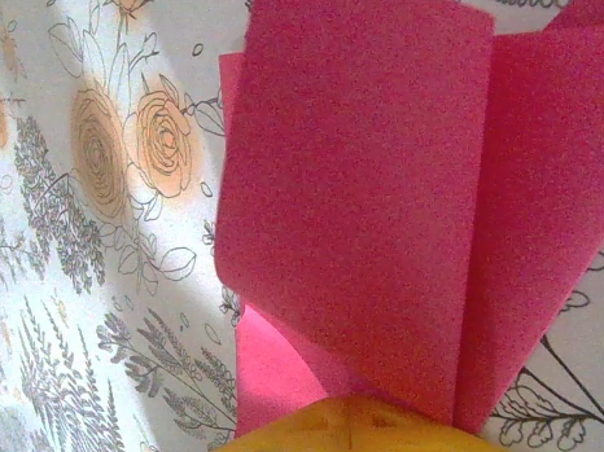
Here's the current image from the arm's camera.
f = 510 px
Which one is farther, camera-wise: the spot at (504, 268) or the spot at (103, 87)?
spot at (103, 87)
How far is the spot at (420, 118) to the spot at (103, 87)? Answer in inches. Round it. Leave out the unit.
4
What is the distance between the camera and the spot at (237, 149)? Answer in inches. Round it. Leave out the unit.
4
